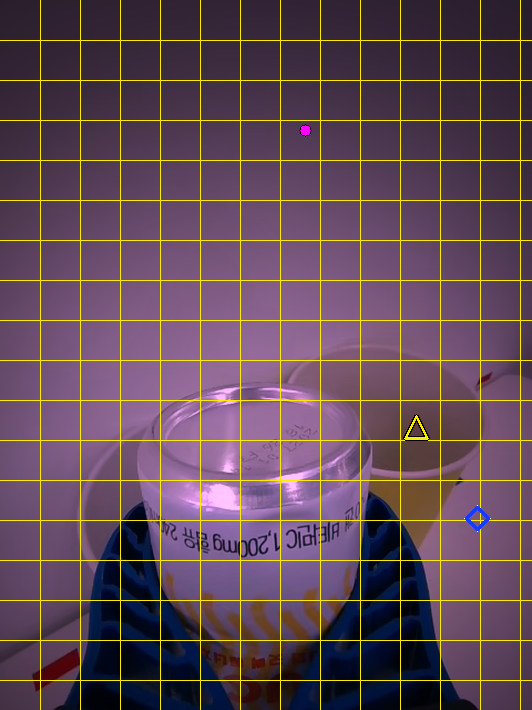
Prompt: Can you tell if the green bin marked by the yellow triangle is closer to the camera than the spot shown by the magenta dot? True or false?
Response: false

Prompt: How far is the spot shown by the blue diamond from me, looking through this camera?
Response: 61 cm

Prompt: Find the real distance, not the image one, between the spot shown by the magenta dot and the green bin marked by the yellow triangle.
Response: 37 cm

